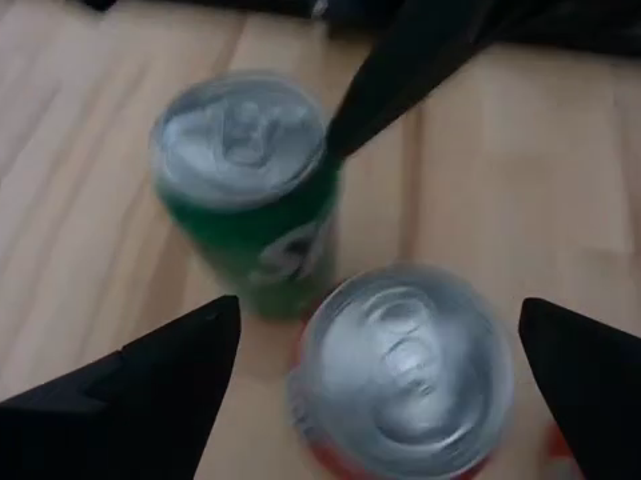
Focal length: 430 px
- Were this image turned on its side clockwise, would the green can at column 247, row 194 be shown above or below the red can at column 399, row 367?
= above
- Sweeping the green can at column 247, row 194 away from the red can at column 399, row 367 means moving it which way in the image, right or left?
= left
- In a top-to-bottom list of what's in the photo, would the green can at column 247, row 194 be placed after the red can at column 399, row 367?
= no
